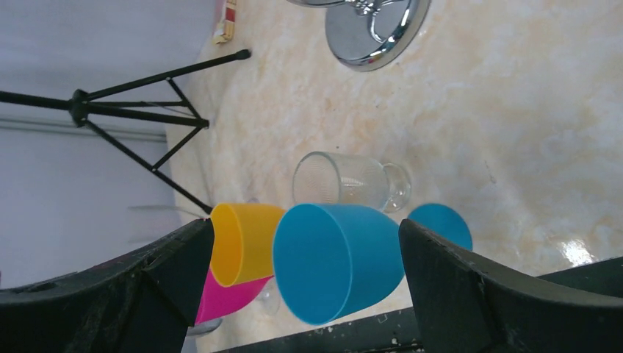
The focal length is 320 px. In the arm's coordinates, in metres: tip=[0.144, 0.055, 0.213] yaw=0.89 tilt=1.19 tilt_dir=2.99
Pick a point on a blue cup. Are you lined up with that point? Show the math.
Blue cup: at (312, 276)
Spot straight below the gripper: (488, 211)
Error right in the image ≈ -0.072 m
Error up in the image ≈ -0.049 m
Image right, in the arm's axes = (cos(yaw), sin(yaw)) = (cos(0.89), sin(0.89)) = (0.629, 0.777)
Image up, in the arm's axes = (-sin(yaw), cos(yaw)) = (-0.777, 0.629)
Move = error right × image right + error up × image up = -0.072 × (0.629, 0.777) + (-0.049) × (-0.777, 0.629) = (-0.007, -0.087) m
Target = tip + move = (0.144, 0.055) + (-0.007, -0.087) = (0.137, -0.032) m
Length of the move = √((-0.007)² + (-0.087)²) = 0.087 m
Lined up (within 0.02 m)? 0.087 ≥ 0.02, so no
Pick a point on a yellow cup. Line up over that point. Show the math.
Yellow cup: at (245, 222)
Spot straight below the gripper: (488, 211)
Error right in the image ≈ -0.151 m
Error up in the image ≈ -0.013 m
Image right, in the arm's axes = (cos(yaw), sin(yaw)) = (cos(0.89), sin(0.89)) = (0.629, 0.777)
Image up, in the arm's axes = (-sin(yaw), cos(yaw)) = (-0.777, 0.629)
Move = error right × image right + error up × image up = -0.151 × (0.629, 0.777) + (-0.013) × (-0.777, 0.629) = (-0.085, -0.126) m
Target = tip + move = (0.144, 0.055) + (-0.085, -0.126) = (0.059, -0.071) m
Length of the move = √((-0.085)² + (-0.126)²) = 0.152 m
Lined up before moving (within 0.02 m)? 0.152 ≥ 0.02, so no
